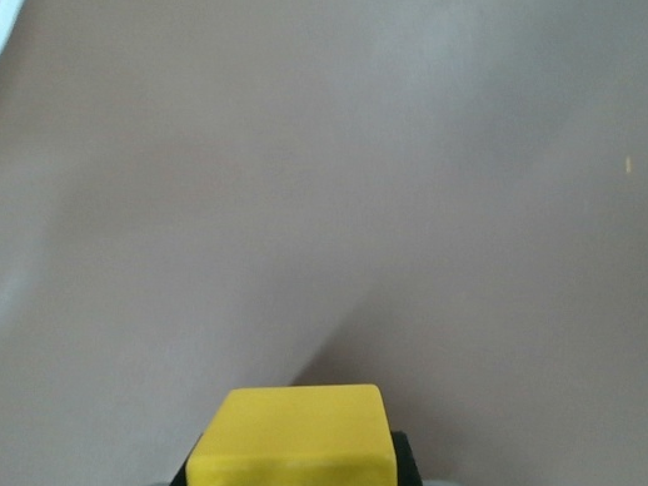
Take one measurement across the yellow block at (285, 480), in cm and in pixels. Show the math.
Actual size ≈ 5.0 cm
Endpoints: (188, 480), (395, 480)
Size in the image = 395 − 188 = 207 px
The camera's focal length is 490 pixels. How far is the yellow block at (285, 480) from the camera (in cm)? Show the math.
Depth = focal length × actual size / size in the image = 490 × 5.0 / 207 = 11.8 cm
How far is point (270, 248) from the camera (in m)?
0.424
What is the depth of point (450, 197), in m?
0.406
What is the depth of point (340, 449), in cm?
12.2
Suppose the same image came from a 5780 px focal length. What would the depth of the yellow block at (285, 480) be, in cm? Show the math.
Depth = focal length × actual size / size in the image = 5780 × 5.0 / 207 = 139.6 cm
